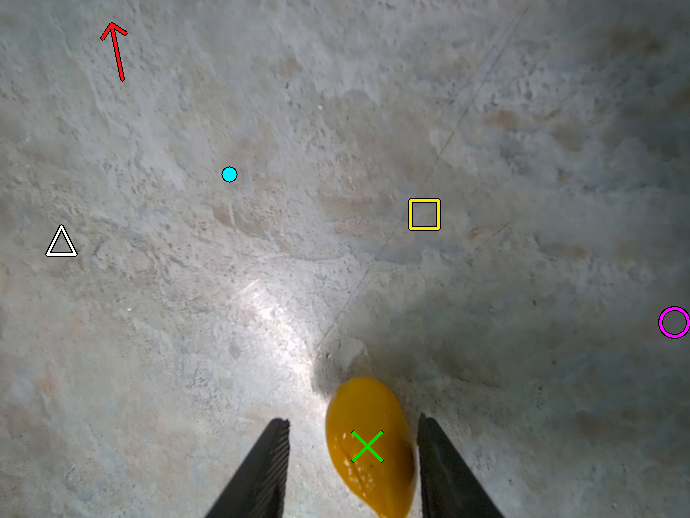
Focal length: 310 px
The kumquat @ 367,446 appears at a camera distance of 3.6 inches.
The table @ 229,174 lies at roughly 4.2 inches from the camera.
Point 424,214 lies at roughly 3.7 inches from the camera.
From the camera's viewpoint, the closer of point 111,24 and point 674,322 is point 674,322.
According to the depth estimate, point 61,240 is 5.0 inches from the camera.
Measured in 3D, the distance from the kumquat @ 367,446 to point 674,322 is 3.6 inches.
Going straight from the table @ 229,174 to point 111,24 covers 2.5 inches.
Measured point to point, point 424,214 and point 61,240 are 5.5 inches apart.
